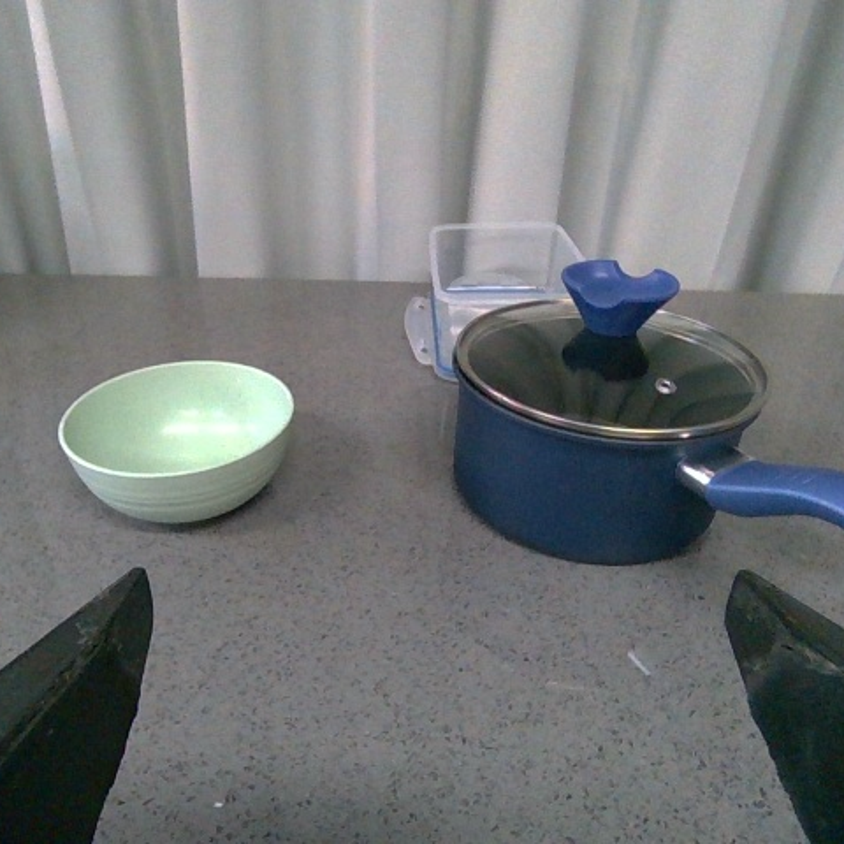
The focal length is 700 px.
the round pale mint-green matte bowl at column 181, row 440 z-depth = 18.3 inches
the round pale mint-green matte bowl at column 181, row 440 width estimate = 4.9 inches
